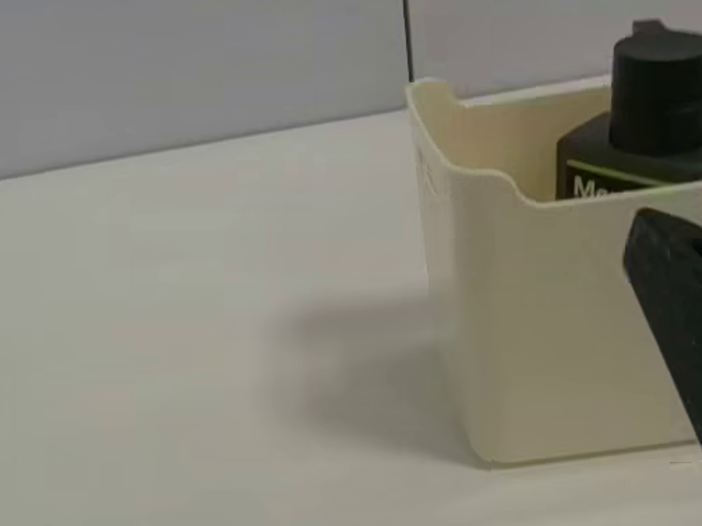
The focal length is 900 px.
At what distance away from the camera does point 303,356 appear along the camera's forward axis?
426 millimetres

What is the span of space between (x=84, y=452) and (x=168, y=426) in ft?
0.12

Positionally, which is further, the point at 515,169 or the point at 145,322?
the point at 145,322

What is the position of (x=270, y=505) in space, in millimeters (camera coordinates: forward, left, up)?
(343, 32, -93)

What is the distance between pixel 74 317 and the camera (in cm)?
48.1

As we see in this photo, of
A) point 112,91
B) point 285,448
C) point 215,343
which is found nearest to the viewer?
point 285,448

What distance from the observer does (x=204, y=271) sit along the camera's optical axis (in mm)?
512

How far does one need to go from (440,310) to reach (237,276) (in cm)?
16.3

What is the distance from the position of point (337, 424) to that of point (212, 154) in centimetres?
33.6

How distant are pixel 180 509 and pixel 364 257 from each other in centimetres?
20.0

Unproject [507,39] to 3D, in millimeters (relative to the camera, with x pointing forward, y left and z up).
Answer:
(685, -112, 165)

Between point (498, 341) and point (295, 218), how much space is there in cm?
25.9

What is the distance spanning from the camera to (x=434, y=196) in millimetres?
322

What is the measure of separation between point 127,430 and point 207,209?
0.22m

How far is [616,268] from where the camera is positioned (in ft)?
1.01

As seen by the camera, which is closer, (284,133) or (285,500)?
(285,500)

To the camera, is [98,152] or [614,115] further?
[98,152]

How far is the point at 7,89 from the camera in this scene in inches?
25.25

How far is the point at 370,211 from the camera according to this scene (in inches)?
21.71

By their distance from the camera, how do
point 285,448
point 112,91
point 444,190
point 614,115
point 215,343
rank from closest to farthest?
1. point 444,190
2. point 614,115
3. point 285,448
4. point 215,343
5. point 112,91

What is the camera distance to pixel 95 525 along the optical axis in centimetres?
34.3

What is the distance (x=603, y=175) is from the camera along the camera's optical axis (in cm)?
33.1

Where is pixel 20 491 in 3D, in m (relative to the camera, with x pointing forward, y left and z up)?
(0.363, 0.139, -0.096)
